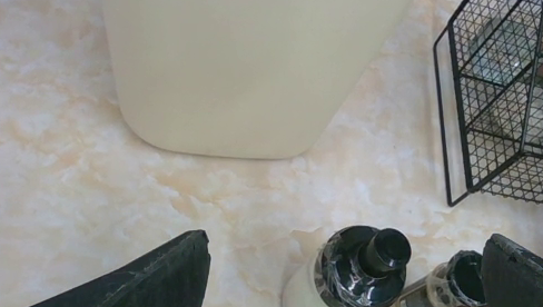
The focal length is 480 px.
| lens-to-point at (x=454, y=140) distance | 51.4 cm |
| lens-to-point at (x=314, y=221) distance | 42.8 cm |
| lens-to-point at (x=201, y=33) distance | 29.1 cm |
